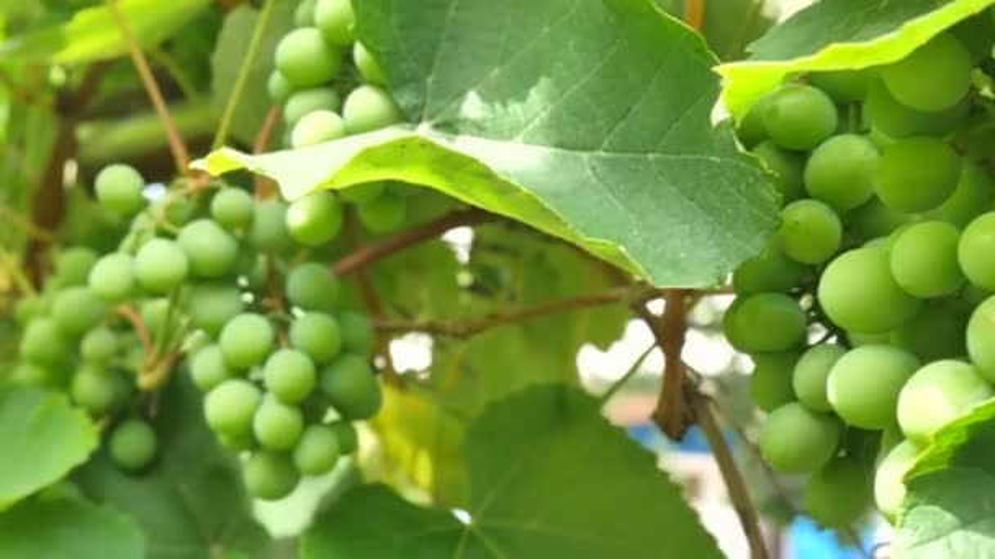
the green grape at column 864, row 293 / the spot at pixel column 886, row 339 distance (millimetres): 13
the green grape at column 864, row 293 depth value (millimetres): 340
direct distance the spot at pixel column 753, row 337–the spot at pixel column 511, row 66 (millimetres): 67
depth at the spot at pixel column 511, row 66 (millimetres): 397
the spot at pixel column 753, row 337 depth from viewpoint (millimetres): 375
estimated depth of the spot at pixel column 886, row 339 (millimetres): 350
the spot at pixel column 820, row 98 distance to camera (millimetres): 363
